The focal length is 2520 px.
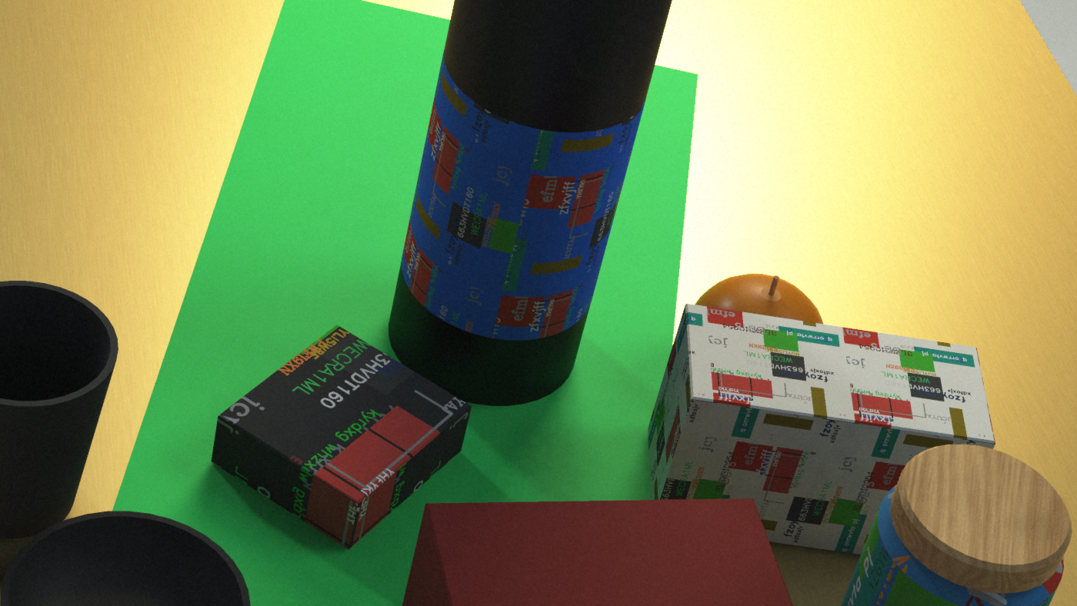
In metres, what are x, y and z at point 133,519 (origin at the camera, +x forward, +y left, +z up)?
(1.008, 0.162, -0.087)

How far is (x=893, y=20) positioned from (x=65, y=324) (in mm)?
611

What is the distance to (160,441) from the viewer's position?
1.07 meters

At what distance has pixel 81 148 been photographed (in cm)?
121.5

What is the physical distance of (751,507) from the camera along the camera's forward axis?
1.00 meters

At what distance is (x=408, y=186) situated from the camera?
4.073 ft

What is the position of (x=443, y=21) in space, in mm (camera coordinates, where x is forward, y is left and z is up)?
(1358, 51, 152)

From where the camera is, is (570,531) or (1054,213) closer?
(570,531)

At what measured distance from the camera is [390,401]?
107.8cm

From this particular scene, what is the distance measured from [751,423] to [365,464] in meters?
0.16

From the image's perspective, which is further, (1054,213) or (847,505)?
(1054,213)

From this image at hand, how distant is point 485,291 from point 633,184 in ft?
0.69

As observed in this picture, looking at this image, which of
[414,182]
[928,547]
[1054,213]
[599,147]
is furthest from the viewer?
[1054,213]

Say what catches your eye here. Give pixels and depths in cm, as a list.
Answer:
- box (340, 435): 105.6 cm

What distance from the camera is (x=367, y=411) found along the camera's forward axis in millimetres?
1070

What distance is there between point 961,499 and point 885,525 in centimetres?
3.0

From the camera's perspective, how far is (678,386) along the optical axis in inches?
42.45

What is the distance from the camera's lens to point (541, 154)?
3.412 ft
